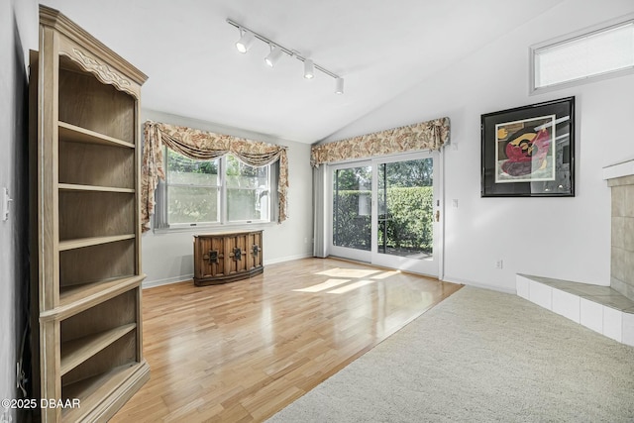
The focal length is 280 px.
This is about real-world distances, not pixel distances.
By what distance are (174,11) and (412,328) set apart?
133 inches

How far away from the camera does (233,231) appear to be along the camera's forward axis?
14.6ft

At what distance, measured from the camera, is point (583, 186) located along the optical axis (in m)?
3.03

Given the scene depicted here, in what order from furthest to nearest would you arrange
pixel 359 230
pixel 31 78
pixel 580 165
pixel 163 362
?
1. pixel 359 230
2. pixel 580 165
3. pixel 163 362
4. pixel 31 78

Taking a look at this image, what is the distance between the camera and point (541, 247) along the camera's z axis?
3.29 metres

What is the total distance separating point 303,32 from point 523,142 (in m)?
2.86

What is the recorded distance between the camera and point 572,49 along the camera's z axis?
3156 mm

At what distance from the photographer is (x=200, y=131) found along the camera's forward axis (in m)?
4.18

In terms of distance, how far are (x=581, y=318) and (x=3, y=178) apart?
3938 mm

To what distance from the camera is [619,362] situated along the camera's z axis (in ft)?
6.43

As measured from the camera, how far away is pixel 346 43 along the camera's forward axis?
10.1 ft

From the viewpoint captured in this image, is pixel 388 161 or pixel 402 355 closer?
pixel 402 355

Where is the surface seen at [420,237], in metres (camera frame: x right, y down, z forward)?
(1.64, 0.41, 4.46)

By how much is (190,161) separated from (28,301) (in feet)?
10.1

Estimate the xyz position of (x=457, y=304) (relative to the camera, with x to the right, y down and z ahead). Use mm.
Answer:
(1548, 1028, 3113)

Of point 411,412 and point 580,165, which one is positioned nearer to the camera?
point 411,412

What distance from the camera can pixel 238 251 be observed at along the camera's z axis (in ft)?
13.7

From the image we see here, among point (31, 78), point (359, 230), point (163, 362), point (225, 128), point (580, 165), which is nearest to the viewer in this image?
point (31, 78)

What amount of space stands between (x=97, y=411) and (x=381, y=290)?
9.64 ft

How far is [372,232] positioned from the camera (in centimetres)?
509

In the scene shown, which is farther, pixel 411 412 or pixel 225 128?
pixel 225 128

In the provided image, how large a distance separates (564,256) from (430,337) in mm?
2052

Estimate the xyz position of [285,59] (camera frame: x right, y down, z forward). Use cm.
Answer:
(-36, -176, 327)
